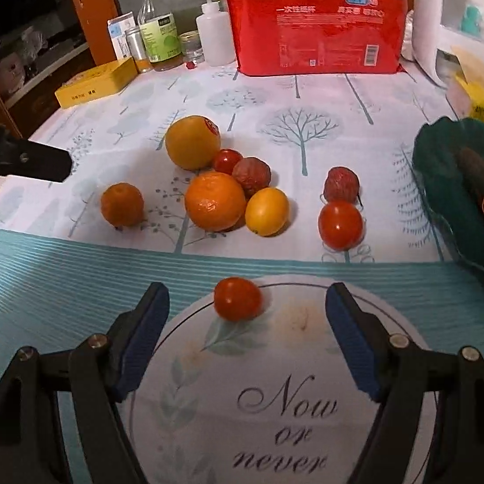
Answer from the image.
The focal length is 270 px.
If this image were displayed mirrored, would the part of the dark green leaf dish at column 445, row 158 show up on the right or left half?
Left
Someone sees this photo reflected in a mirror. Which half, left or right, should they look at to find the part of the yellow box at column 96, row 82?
Right
